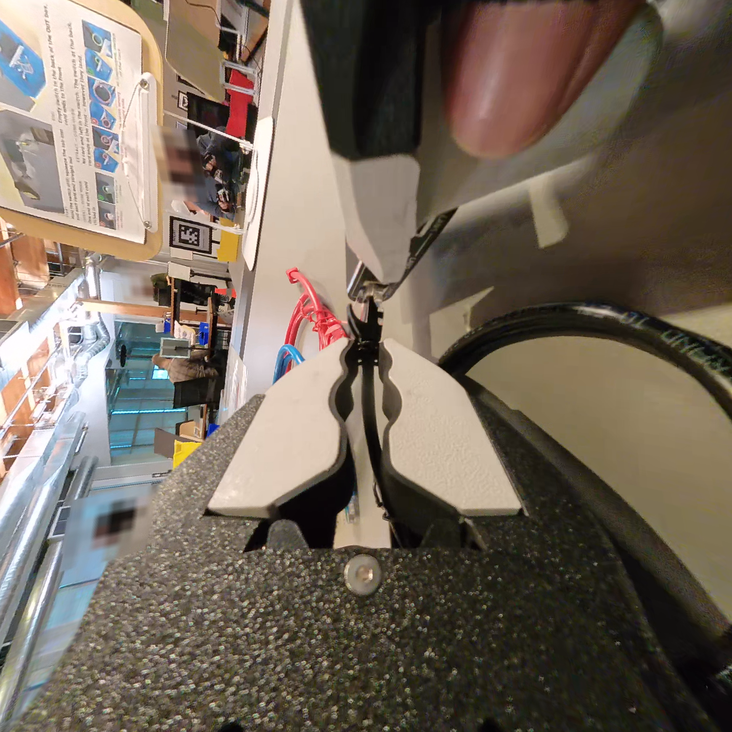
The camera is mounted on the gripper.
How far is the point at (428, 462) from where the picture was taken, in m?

Around 0.073 meters

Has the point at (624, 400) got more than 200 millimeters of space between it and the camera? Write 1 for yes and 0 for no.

0

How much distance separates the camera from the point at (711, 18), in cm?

Around 6.9 centimeters

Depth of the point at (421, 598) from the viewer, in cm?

Around 4.7 centimeters

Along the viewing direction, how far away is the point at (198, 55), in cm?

Around 136.9 centimeters

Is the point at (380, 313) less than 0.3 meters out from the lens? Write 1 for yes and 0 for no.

1

